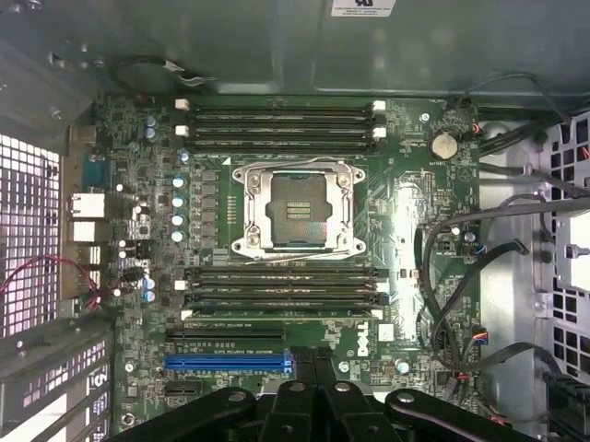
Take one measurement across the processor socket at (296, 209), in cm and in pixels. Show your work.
True size: about 8.4 cm
Opposite edges: (245, 210), (353, 208)
Size in pixels = sqrt((353 - 245)^2 + (210 - 208)^2) = 108 px
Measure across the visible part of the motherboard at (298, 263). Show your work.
True size: about 24.6 cm
Opposite edges: (95, 263), (418, 263)
Size in pixels = 418 - 95 = 323 px
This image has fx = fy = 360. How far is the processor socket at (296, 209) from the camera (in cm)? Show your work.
Depth = focal length * true size / size in pixels = 360 * 8.4 / 108 = 28.0 cm
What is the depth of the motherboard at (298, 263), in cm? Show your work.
Depth = focal length * true size / size in pixels = 360 * 24.6 / 323 = 27.4 cm
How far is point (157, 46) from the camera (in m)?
0.22
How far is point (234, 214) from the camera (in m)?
0.28
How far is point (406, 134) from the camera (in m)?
0.29
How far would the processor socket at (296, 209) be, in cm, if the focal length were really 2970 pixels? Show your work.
Depth = focal length * true size / size in pixels = 2970 * 8.4 / 108 = 231.0 cm
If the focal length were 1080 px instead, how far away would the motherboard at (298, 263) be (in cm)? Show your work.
Depth = focal length * true size / size in pixels = 1080 * 24.6 / 323 = 82.3 cm
